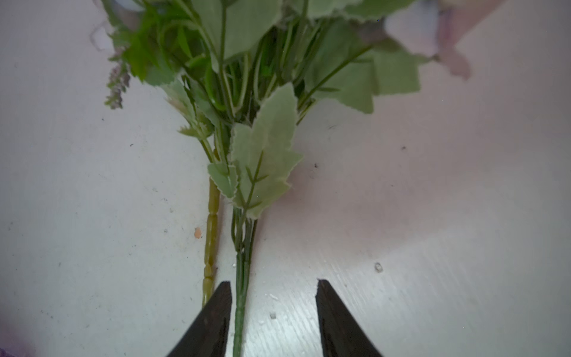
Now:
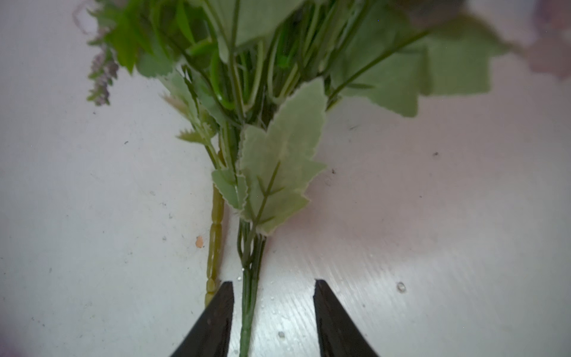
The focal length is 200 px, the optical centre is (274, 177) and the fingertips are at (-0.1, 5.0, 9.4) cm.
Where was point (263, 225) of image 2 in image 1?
[252, 209]
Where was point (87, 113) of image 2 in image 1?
[97, 120]
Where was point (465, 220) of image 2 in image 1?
[431, 206]
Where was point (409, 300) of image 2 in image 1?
[385, 279]
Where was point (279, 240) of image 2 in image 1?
[269, 228]
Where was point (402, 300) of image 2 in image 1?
[379, 279]
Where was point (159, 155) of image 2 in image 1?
[161, 155]
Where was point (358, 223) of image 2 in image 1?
[338, 211]
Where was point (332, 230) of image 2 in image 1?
[317, 218]
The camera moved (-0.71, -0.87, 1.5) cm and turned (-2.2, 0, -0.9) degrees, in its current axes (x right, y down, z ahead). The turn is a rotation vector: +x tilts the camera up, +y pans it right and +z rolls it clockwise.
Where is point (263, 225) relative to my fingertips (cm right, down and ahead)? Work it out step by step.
Match in image 1: (252, 209)
Lens distortion: small
Without the rotation = (252, 209) rotated by (2.2, 0, 0.9) degrees = (252, 201)
Parallax in y = 201 − 225 = -24 px
Pixels from centre = 201 − 177 = 24 px
Depth = (focal length × move down − pixels from centre × move ahead) / parallax = (200 × (-0.87) − 24 × 1.5) / (-24) = (-174 − 36) / (-24) = -210 / (-24) = 8.8 cm
Right of the camera ≈ -0.5 cm
Down from the camera ≈ 1.9 cm
From the fingertips = (right, down, depth) − fingertips = (-0.5, 1.9, 8.8) − (-0.1, 5.0, 9.4) = (-0.4, -3.1, -0.6) cm
Would closing now pinch that exact spot? no
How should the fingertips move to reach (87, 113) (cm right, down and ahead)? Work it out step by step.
Match in image 1: (97, 120)
Lens distortion: small
Without the rotation = (97, 120) rotated by (2.2, 0, 0.9) degrees = (96, 109)
Parallax in x = 96 − 87 = 9 px, too small to triangulate
Depth ≈ 14.9 cm
Right of the camera ≈ -13.9 cm
Down from the camera ≈ -4.5 cm
From the fingertips = (right, down, depth) − fingertips = (-13.9, -4.5, 14.9) − (-0.1, 5.0, 9.4) = (-13.8, -9.5, 5.5) cm
Would closing now pinch that exact spot? no
